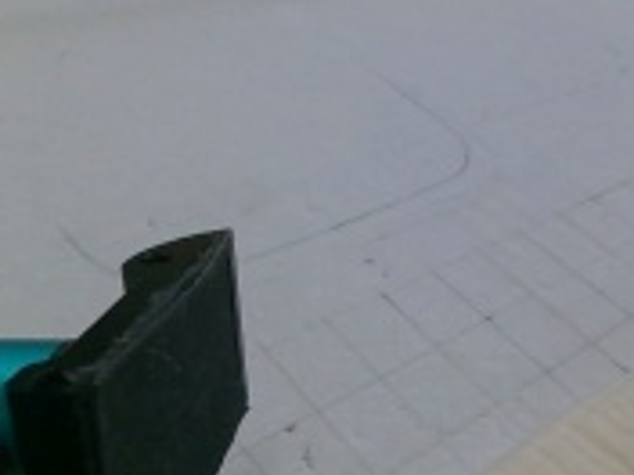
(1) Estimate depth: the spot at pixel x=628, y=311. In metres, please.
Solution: Approx. 0.229 m.
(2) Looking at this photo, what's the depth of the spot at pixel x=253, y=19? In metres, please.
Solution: Approx. 0.366 m.
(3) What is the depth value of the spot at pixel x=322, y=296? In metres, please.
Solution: Approx. 0.223 m.
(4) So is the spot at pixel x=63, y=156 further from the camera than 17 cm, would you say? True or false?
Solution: True.
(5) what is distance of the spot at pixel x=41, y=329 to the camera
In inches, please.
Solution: Approx. 8.1 in.
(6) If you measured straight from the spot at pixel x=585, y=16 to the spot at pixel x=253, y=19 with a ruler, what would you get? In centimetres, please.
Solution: Approx. 19.0 cm.
